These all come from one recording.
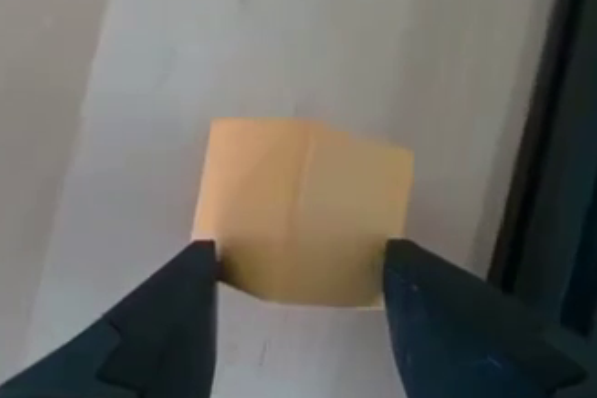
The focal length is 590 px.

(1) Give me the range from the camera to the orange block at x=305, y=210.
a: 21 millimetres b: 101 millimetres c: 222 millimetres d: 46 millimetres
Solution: b
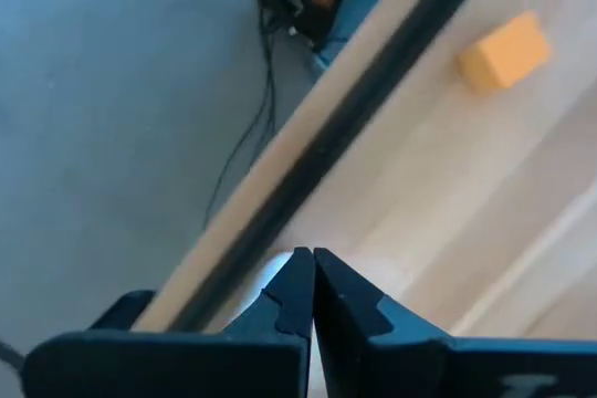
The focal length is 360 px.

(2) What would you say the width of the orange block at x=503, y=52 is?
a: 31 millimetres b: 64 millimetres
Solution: a
